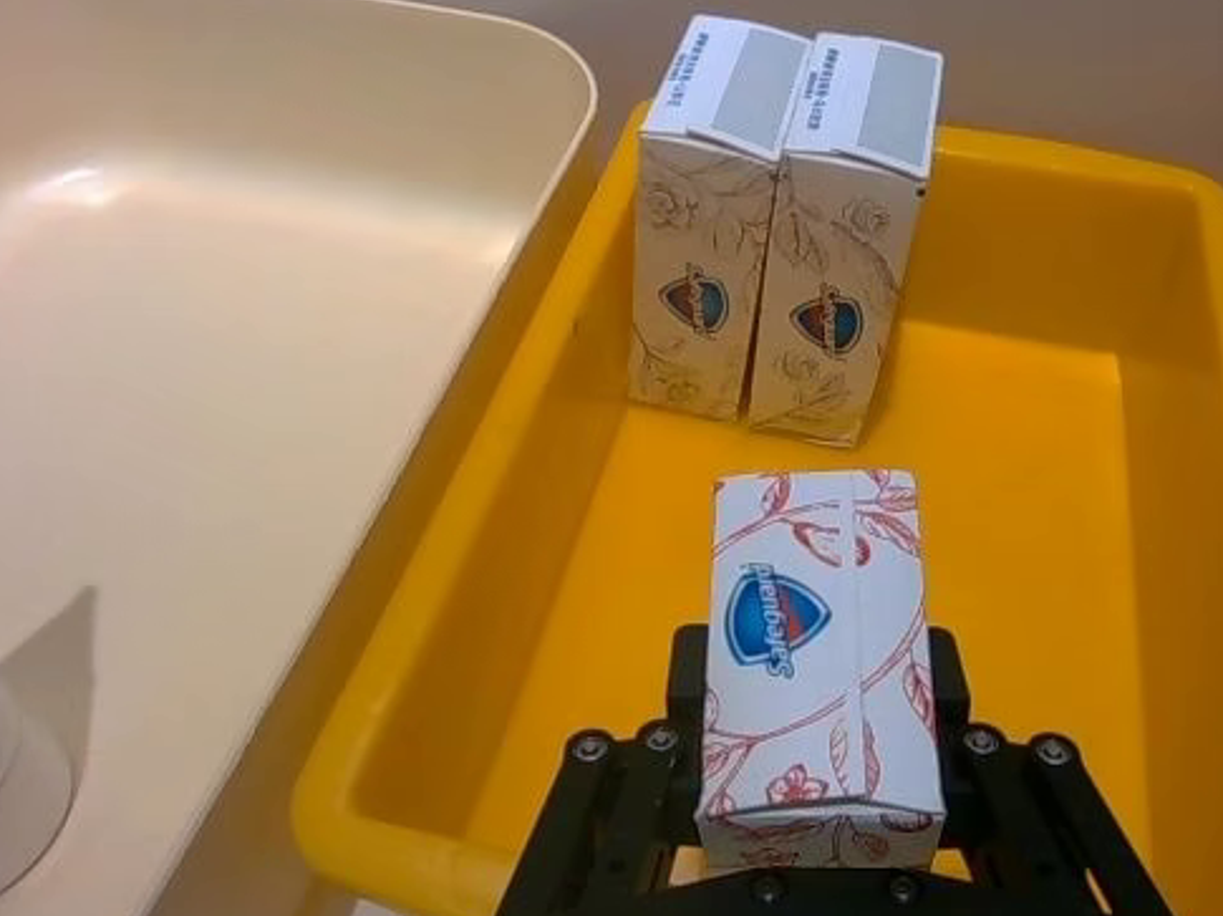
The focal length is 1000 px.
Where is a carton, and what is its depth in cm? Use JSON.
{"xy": [818, 702], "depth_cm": 14.7}
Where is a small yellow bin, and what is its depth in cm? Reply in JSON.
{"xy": [1078, 412], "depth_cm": 32.2}
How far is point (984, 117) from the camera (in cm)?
30.8
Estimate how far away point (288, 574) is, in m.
0.272
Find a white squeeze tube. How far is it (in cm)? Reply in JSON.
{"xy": [6, 773], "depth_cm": 20.7}
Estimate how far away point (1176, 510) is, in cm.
25.7
